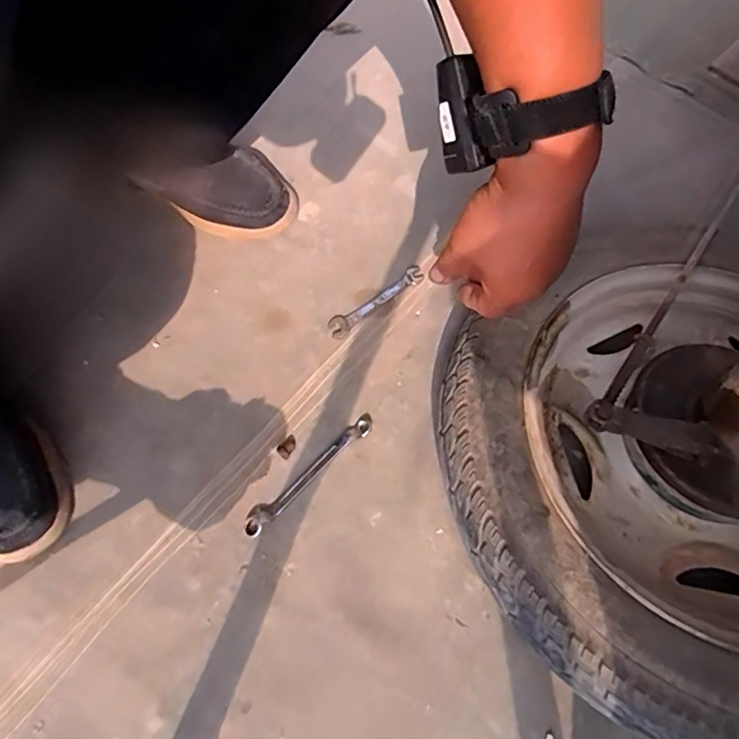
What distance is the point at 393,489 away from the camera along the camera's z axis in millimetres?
517

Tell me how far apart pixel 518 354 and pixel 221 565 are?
31.2 centimetres

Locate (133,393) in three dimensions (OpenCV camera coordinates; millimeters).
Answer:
(-228, 20, 544)

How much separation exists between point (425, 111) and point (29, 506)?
1.990ft

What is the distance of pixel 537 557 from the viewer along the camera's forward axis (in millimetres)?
410

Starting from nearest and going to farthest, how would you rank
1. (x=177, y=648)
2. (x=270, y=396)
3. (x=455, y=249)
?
1. (x=455, y=249)
2. (x=177, y=648)
3. (x=270, y=396)

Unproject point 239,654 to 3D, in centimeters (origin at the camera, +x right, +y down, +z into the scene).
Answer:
(-10.3, 22.2, 47.0)

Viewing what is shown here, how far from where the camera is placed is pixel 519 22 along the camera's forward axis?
0.241m

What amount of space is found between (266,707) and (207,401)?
25.5 cm

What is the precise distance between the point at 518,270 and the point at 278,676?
363 millimetres

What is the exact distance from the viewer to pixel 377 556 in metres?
0.501

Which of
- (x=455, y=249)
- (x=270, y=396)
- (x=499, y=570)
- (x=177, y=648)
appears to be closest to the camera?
(x=455, y=249)

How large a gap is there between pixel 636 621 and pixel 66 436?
486 millimetres

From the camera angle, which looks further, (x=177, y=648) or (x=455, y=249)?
(x=177, y=648)

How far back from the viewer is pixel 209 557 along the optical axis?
49.6 cm

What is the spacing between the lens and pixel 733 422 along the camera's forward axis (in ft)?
1.333

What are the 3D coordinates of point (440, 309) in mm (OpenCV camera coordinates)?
(75, -66, 579)

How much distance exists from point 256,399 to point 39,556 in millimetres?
216

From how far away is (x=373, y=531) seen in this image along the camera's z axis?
508 millimetres

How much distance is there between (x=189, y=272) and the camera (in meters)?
0.598

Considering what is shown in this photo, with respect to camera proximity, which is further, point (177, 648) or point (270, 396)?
point (270, 396)

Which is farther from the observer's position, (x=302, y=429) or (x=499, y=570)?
(x=302, y=429)

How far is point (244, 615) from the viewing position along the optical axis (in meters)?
0.481
